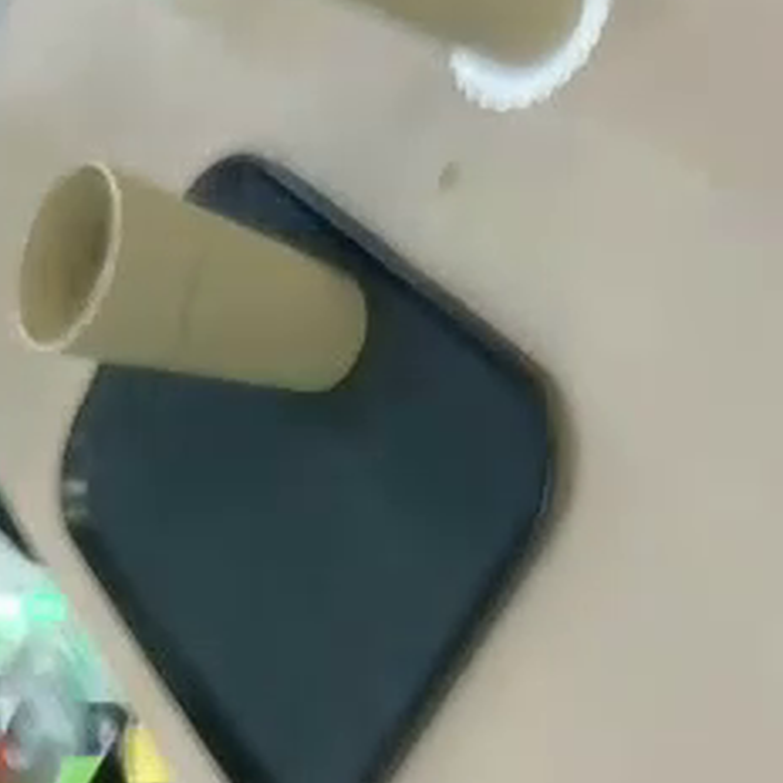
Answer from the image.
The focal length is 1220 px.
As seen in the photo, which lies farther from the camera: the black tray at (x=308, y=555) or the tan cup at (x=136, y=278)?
black tray
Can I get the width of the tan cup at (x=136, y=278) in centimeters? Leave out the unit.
7.0
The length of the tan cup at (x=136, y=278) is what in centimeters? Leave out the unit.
16.6
